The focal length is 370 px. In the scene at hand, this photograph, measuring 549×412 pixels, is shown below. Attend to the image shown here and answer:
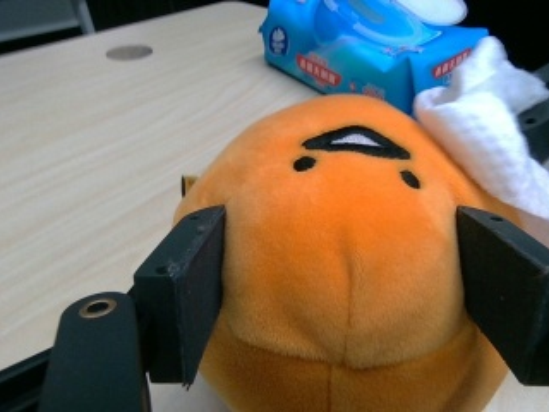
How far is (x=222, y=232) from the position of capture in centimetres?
9.1

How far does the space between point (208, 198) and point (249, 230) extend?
0.068ft

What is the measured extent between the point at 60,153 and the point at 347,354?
0.903 feet

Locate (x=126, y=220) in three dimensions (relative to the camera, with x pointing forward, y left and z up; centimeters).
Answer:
(23.0, 8.7, -0.9)

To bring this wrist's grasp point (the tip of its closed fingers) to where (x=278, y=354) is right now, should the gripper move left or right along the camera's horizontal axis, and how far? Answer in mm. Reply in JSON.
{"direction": "left", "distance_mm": 19}

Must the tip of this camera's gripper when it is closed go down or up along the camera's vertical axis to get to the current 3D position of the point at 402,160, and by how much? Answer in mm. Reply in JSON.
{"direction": "up", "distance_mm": 19}

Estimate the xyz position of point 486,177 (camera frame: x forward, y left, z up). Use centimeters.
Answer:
(9.2, -5.5, 0.7)

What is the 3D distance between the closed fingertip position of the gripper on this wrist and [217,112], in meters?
0.242

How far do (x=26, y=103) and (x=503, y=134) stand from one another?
37.4 centimetres

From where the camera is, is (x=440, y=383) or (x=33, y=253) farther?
(x=33, y=253)

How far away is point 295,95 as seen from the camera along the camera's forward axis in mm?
354

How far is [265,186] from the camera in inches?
3.68

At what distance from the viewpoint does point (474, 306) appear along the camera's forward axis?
0.265ft

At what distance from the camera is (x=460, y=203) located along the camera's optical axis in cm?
9.1

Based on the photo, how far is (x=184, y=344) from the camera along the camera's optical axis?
0.068m

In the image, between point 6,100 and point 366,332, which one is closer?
point 366,332

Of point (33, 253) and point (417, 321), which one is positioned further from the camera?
point (33, 253)

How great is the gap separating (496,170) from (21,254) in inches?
9.03

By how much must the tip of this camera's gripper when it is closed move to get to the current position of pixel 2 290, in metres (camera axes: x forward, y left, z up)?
(0.081, 0.152, -0.034)

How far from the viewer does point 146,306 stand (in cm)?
6.7

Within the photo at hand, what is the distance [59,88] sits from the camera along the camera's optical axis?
1.194 ft

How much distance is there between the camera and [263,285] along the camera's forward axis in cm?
8.4

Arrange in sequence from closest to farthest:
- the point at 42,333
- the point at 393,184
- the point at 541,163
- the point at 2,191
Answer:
the point at 393,184, the point at 541,163, the point at 42,333, the point at 2,191

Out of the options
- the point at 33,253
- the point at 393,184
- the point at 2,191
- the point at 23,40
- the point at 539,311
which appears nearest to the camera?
the point at 539,311

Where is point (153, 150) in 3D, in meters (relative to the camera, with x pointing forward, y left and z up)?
(0.285, 0.089, 0.041)

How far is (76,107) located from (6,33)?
178.8 cm
